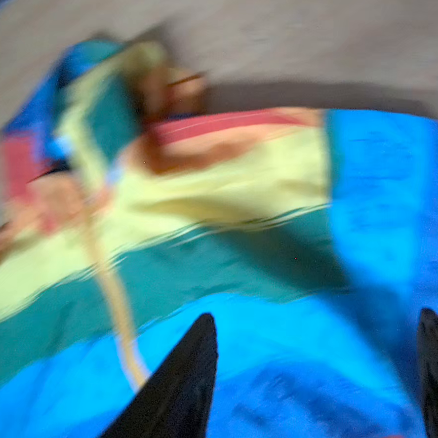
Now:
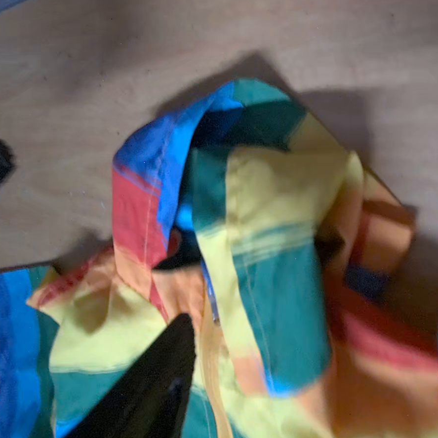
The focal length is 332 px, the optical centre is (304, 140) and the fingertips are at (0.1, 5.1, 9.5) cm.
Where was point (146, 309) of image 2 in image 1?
[39, 237]
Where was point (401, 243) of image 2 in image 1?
[193, 90]
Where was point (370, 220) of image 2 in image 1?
[173, 88]
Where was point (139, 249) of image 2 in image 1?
[26, 191]
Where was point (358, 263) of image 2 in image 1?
[172, 113]
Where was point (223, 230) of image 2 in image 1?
[77, 109]
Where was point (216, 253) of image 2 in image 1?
[74, 126]
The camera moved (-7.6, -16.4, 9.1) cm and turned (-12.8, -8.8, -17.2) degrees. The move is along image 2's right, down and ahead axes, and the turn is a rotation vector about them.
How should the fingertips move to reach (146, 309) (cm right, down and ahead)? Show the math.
In image 1: (39, 237)
Lens distortion: small
Without the rotation = (39, 237) rotated by (12.8, 8.8, 17.2) degrees = (112, 90)
Parallax in y = 90 - 309 = -219 px
Pixels from centre = 90 - 140 = -50 px
Depth = (focal length × move down - pixels from centre × move ahead) / parallax = (332 × (-16.4) - (-50) × 9.1) / (-219) = (-5444.8 - (-455)) / (-219) = -4989.8 / (-219) = 22.8 cm
Right of the camera ≈ -10.8 cm
Down from the camera ≈ 10.8 cm
Offset = (right, down, depth) - fingertips = (-10.8, 10.8, 22.8) - (0.1, 5.1, 9.5) = (-10.9, 5.7, 13.3) cm
Would closing now pinch that exact spot? no
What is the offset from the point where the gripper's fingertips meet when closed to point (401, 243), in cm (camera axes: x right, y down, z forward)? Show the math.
In image 1: (193, 90)
Lens distortion: small
Without the rotation = (193, 90) rotated by (12.8, 8.8, 17.2) degrees = (273, -11)
Parallax in y = -11 - 243 = -254 px
Pixels from centre = -11 - 140 = -151 px
Depth = (focal length × move down - pixels from centre × move ahead) / parallax = (332 × (-16.4) - (-151) × 9.1) / (-254) = (-5444.8 - (-1374.1)) / (-254) = -4070.7 / (-254) = 16.0 cm
Right of the camera ≈ 4.7 cm
Down from the camera ≈ 4.6 cm
Offset = (right, down, depth) - fingertips = (4.7, 4.6, 16.0) - (0.1, 5.1, 9.5) = (4.6, -0.5, 6.5) cm
Would closing now pinch that exact spot? no
